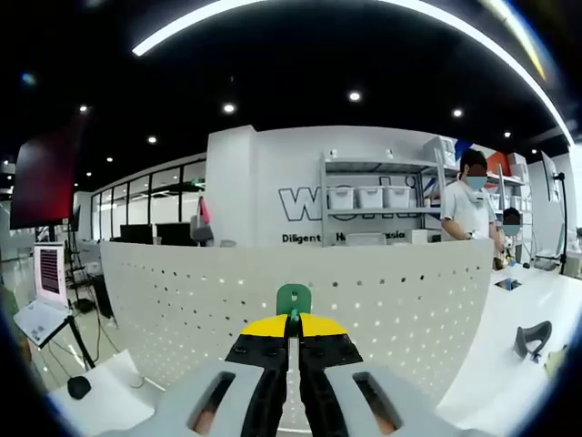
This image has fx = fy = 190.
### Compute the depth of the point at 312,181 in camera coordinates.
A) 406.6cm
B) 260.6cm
B

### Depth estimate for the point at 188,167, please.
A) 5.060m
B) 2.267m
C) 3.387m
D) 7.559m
C

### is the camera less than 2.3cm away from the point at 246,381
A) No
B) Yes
A

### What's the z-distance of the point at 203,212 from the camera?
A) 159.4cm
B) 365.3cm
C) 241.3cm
C

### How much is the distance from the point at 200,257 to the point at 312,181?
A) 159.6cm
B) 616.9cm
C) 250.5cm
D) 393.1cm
C

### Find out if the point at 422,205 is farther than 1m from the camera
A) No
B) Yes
B

